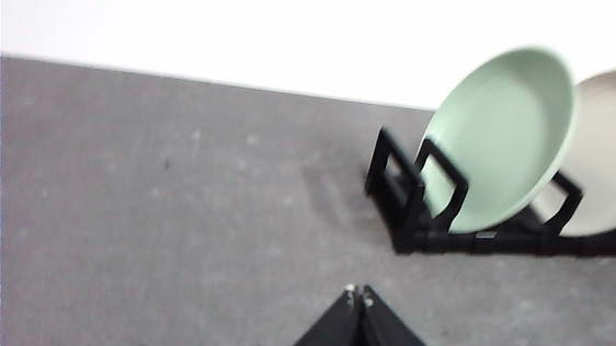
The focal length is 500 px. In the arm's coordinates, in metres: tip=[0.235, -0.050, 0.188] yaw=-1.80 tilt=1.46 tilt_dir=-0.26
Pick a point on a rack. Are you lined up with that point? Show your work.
Rack: pixel (438, 226)
Spot straight below the gripper: below the picture
Offset right in the picture ≈ 0.110 m
Offset up in the picture ≈ 0.314 m
Picture right, in the arm's axes = (cos(yaw), sin(yaw)) = (cos(-1.80), sin(-1.80)) = (-0.227, -0.974)
Picture up, in the arm's axes = (-sin(yaw), cos(yaw)) = (0.974, -0.227)
Move = offset right * picture right + offset up * picture up = 0.110 * (-0.227, -0.974) + 0.314 * (0.974, -0.227) = (0.281, -0.178) m
Target = tip + move = (0.235, -0.050) + (0.281, -0.178) = (0.516, -0.228) m
Distance to move = sqrt(0.281^2 + (-0.178)^2) = 0.333 m
Lined up (within 0.02 m)? 0.333 >= 0.02, so no
